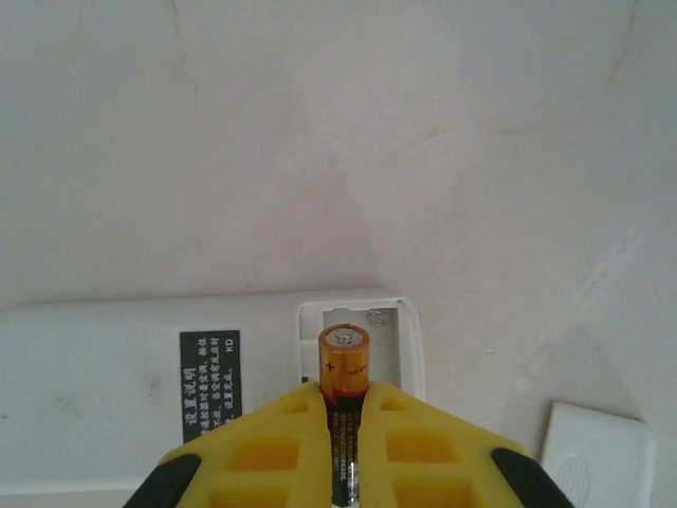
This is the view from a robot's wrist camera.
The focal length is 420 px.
Which fits the blank to make this false, closer to or farther from: 'the battery at 344,362 is ___ the camera than the white remote control at 95,391'? farther from
Taking x to grow rightward, would the offset dx = x_centre - x_object for the white remote control at 95,391 be positive or negative? positive
Does the battery at 344,362 sit sideways between the white remote control at 95,391 and the image's right edge? yes
